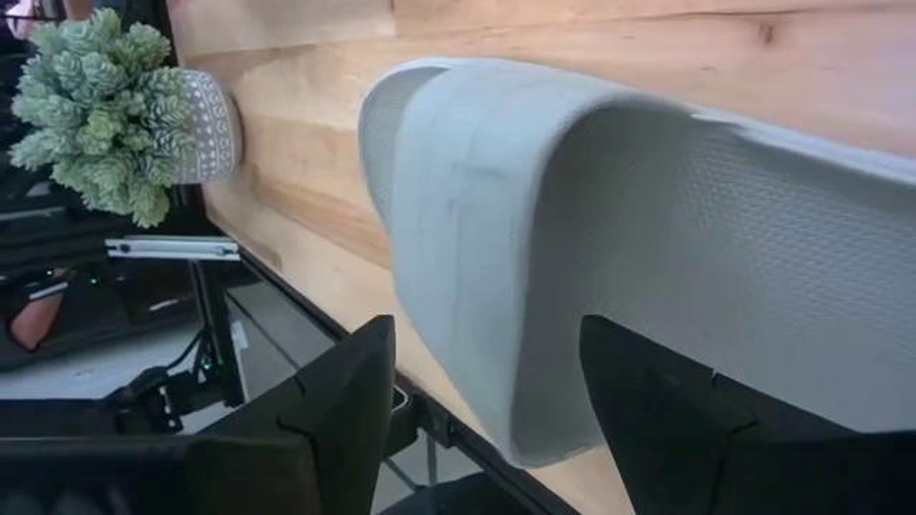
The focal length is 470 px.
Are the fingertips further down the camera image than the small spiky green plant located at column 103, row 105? Yes.
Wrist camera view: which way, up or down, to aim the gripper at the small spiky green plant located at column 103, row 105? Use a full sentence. In the wrist camera image, pointing straight at the small spiky green plant located at column 103, row 105 requires the gripper to move up.
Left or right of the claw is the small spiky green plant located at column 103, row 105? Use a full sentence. The small spiky green plant located at column 103, row 105 is positioned to the gripper's left.
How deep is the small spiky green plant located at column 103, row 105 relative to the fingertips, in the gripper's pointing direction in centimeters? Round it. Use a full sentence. Moving straight along its axis, the tool tip reaches the level of the small spiky green plant located at column 103, row 105 after 23 cm.
